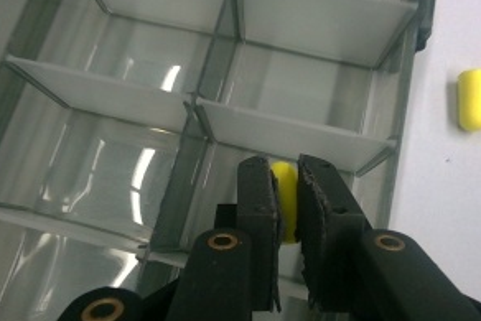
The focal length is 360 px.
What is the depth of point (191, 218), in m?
0.14
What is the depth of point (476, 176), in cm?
14.9
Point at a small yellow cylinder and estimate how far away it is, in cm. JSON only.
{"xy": [473, 78], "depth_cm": 14.6}
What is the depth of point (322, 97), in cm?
15.6
